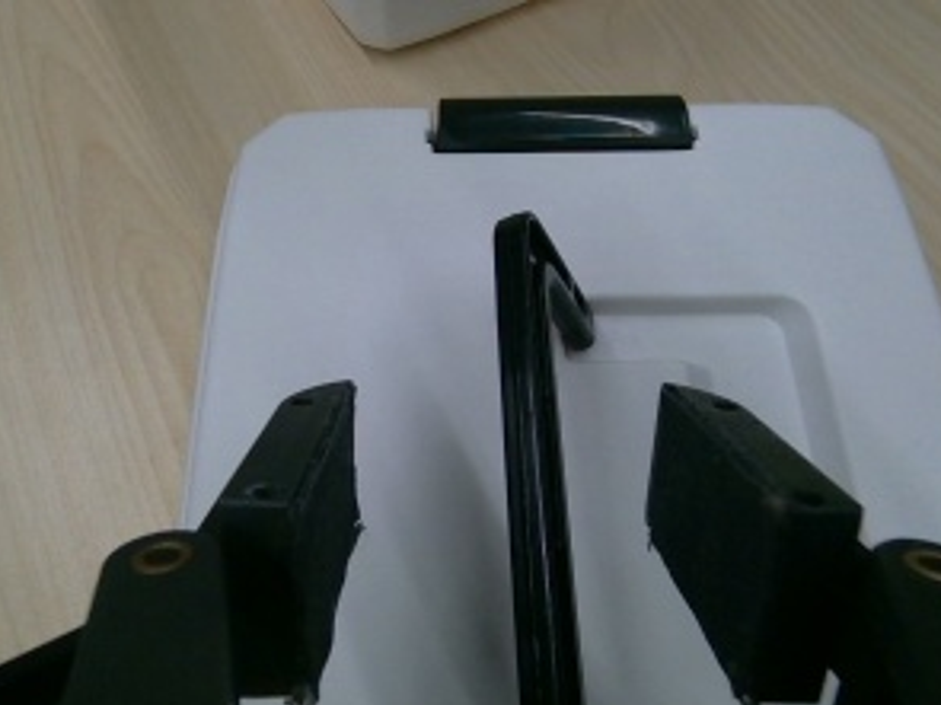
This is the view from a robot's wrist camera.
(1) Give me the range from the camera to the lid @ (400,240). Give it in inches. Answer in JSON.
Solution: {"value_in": 6.8}
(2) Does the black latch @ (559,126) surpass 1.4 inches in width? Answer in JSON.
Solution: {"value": false}
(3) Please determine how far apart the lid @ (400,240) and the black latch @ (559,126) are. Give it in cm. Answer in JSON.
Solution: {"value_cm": 5.2}
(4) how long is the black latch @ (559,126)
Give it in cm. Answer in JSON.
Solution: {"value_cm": 6.7}
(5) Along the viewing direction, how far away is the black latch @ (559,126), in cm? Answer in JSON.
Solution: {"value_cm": 17.9}
